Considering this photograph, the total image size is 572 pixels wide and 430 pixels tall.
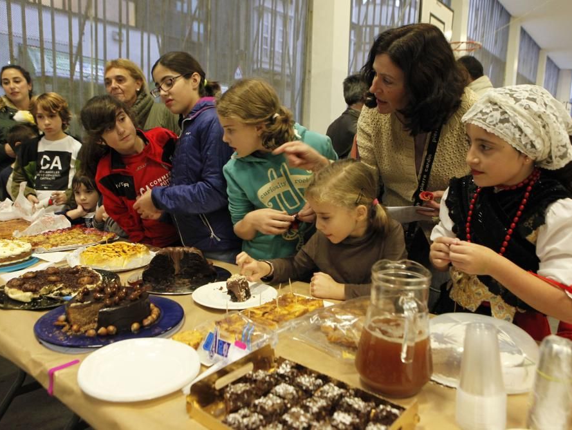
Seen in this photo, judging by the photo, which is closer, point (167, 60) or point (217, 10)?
point (167, 60)

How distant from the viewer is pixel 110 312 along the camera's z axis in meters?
1.24

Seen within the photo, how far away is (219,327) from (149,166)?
1.49m

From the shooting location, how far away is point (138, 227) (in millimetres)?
2496

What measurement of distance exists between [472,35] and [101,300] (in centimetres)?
893

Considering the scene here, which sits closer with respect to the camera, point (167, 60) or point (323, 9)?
point (167, 60)

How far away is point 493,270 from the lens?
3.66 ft

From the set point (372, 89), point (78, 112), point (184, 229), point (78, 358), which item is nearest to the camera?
point (78, 358)

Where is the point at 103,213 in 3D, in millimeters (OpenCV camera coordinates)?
(-1195, -8, 2807)

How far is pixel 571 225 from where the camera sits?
113 centimetres

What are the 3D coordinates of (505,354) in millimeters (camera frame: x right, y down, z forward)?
(499, 316, 964)

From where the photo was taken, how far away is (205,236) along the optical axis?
212cm

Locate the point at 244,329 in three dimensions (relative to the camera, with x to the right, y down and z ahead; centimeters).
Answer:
(-11, 30, 111)

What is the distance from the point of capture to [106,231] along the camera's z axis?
2.71 metres

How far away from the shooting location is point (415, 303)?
85cm

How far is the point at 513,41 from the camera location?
964cm

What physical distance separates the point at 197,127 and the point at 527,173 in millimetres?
1466

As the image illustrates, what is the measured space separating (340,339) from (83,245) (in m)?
1.67

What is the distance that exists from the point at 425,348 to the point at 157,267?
1168 mm

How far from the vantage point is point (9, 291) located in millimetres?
1504

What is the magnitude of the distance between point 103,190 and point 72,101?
77.9 inches

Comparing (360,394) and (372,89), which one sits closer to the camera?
(360,394)

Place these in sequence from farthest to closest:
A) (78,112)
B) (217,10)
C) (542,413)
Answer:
(217,10)
(78,112)
(542,413)
